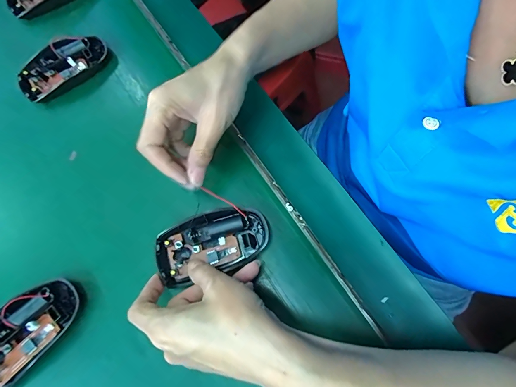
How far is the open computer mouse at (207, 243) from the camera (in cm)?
29.7
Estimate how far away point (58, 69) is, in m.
0.357
